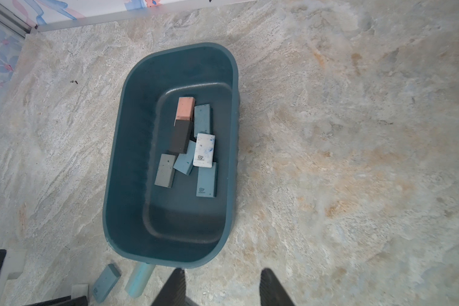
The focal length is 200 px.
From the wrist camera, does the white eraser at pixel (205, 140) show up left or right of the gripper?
The white eraser at pixel (205, 140)? left.
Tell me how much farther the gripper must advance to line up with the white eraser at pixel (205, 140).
Something like 20 cm.
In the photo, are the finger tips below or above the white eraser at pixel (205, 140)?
In the photo, the finger tips are below the white eraser at pixel (205, 140).
